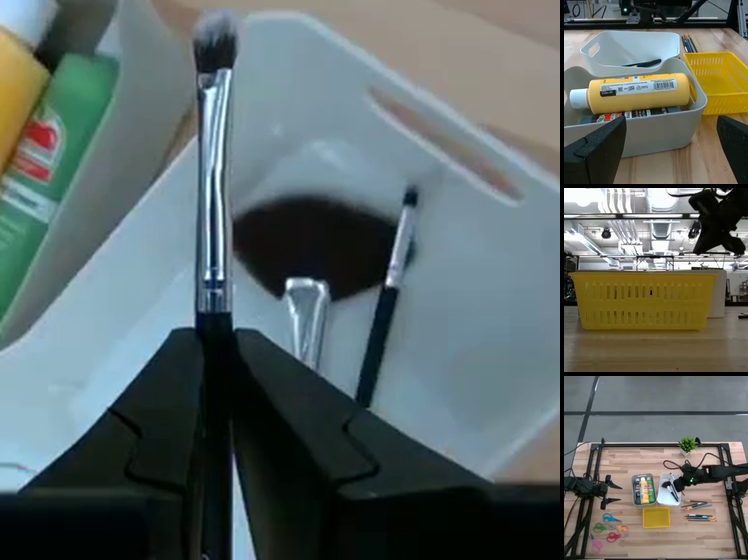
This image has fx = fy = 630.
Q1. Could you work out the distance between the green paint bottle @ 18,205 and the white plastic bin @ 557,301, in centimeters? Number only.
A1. 20.1

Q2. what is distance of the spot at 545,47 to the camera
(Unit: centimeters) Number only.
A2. 24.6

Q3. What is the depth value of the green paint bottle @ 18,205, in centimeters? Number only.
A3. 24.3

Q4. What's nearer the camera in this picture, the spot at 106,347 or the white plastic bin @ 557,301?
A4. white plastic bin @ 557,301

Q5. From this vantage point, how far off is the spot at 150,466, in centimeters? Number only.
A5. 6.2

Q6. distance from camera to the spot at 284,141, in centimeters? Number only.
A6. 25.6

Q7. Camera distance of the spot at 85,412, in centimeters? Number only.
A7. 27.2

